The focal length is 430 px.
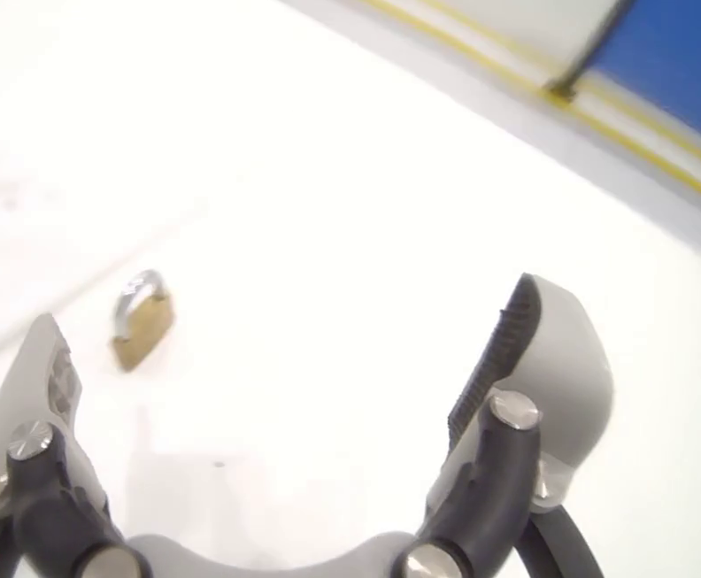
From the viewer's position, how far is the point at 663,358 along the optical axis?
35.2 cm

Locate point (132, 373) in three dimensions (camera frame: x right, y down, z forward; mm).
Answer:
(-125, 48, 231)

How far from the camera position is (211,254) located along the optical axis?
28.9 cm

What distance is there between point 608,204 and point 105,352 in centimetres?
45.6

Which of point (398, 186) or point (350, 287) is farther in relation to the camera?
point (398, 186)

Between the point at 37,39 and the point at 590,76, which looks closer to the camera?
the point at 37,39

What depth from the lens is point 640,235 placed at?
42.6cm

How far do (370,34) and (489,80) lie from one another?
1.690 ft

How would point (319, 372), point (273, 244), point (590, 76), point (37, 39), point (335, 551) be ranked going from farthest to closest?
point (590, 76) > point (37, 39) > point (273, 244) > point (319, 372) > point (335, 551)

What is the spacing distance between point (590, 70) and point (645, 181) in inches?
20.83

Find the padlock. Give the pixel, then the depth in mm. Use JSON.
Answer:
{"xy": [143, 319], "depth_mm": 215}

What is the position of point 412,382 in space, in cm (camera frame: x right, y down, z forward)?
(3.9, 5.9, 28.1)

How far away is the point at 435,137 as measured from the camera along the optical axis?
1.403ft

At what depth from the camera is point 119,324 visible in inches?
7.88

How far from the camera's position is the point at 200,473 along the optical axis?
21.7cm

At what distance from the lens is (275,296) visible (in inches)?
11.26

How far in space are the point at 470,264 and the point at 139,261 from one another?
0.247m

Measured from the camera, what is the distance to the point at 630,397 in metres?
0.323
